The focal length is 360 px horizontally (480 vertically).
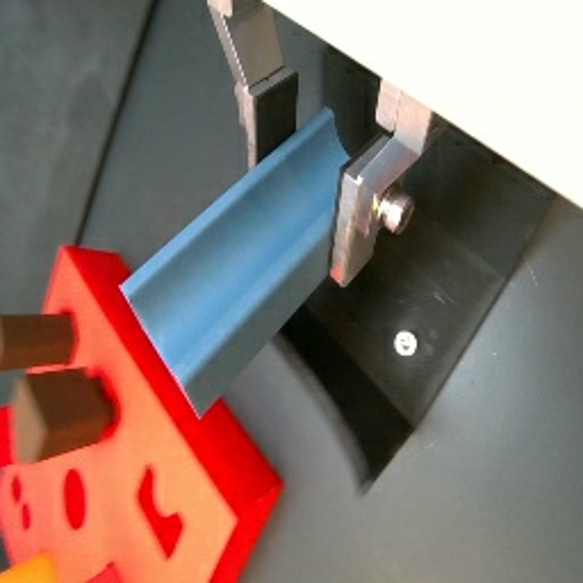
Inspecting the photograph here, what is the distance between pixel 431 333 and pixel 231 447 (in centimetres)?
13.4

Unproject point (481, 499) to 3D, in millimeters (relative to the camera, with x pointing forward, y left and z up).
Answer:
(173, -96, -76)

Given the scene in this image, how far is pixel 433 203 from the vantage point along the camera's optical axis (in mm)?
176

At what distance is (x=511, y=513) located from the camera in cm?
16.6

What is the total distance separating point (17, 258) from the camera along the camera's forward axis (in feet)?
1.189

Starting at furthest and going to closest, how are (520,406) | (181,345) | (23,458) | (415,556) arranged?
(23,458) > (415,556) > (520,406) > (181,345)

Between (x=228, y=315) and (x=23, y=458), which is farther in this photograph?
(x=23, y=458)

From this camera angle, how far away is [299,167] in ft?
0.502

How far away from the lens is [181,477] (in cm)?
21.3

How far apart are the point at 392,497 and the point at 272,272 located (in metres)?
0.129

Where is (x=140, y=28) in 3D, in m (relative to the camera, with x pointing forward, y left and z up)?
(0.314, 0.128, 0.177)

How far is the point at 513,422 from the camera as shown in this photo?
0.167 meters

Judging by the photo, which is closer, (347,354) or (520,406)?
(520,406)

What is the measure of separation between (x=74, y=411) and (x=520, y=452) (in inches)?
9.87

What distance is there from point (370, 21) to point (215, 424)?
20.8cm

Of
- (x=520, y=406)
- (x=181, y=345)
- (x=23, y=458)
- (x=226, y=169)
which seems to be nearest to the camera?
(x=181, y=345)

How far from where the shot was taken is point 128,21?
0.311 m

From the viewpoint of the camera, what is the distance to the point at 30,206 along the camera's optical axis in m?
0.348

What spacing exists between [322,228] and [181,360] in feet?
0.208

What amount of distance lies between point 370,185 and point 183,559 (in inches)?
7.68

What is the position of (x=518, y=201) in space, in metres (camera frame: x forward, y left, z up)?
(0.141, -0.093, 0.028)

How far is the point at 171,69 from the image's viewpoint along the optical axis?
0.991ft

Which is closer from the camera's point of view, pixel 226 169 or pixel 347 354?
pixel 347 354
